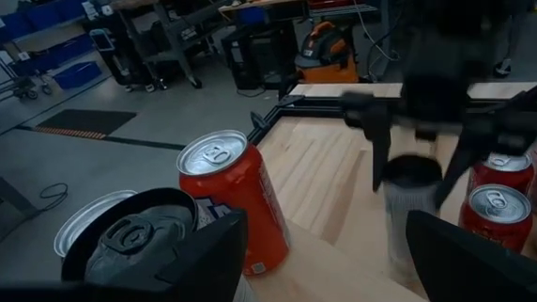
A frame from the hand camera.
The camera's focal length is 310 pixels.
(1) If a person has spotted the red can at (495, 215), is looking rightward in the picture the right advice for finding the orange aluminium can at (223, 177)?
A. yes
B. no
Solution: B
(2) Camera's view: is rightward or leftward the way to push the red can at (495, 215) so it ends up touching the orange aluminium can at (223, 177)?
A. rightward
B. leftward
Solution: B
